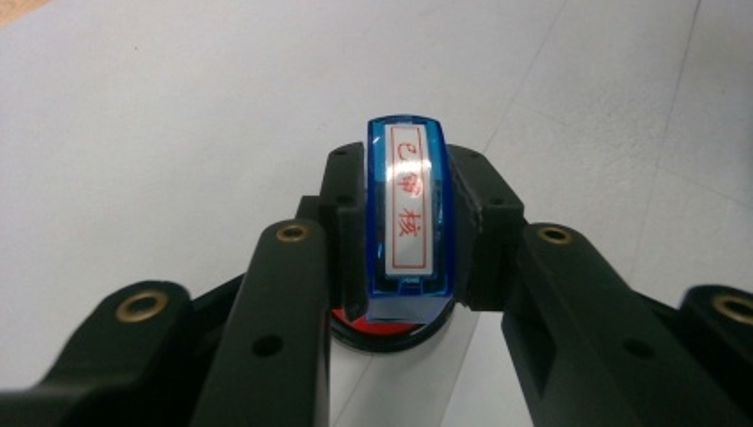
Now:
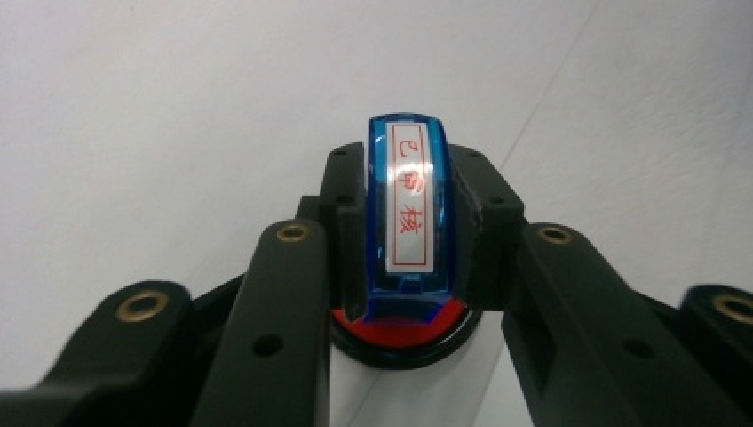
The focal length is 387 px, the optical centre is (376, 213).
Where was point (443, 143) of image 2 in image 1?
on the gripper
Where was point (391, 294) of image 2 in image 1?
on the gripper
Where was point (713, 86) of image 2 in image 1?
[644, 105]
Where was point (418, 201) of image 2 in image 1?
moved
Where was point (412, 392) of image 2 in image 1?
[400, 372]
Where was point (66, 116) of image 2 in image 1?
[80, 145]
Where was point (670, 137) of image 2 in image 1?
[610, 150]
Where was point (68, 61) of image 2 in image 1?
[78, 95]
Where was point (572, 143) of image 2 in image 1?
[528, 157]
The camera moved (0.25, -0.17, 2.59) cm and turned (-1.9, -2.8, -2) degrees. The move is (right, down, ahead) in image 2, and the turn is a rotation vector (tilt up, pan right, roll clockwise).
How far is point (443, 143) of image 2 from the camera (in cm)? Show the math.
In image 1: it moves with the camera, so can't triangulate
Estimated depth ≈ 10.4 cm
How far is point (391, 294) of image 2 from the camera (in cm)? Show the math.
In image 1: it moves with the camera, so can't triangulate
Estimated depth ≈ 9.8 cm
